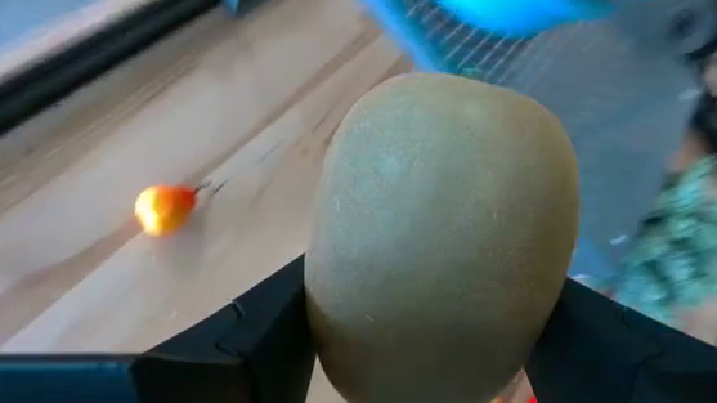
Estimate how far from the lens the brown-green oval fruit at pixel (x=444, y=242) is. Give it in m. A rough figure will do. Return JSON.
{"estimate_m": 0.07}
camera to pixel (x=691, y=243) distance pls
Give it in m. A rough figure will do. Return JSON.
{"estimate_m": 0.29}
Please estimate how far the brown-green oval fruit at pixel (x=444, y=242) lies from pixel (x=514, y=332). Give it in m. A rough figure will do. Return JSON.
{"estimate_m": 0.02}
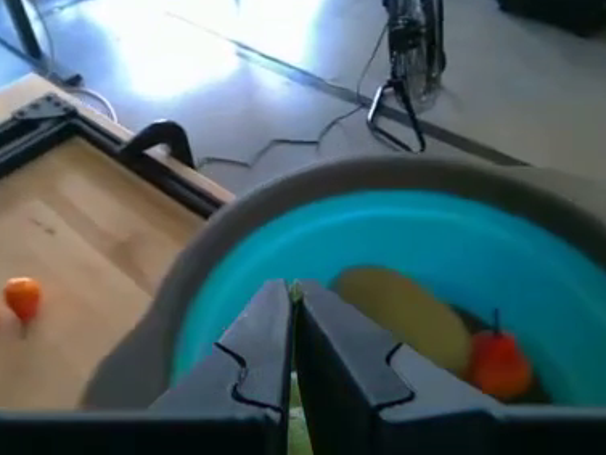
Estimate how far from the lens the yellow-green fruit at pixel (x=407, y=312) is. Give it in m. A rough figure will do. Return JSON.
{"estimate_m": 0.23}
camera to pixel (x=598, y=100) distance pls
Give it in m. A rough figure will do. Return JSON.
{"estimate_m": 2.14}
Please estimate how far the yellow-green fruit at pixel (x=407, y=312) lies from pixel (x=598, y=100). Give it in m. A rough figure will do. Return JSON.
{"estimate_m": 2.27}
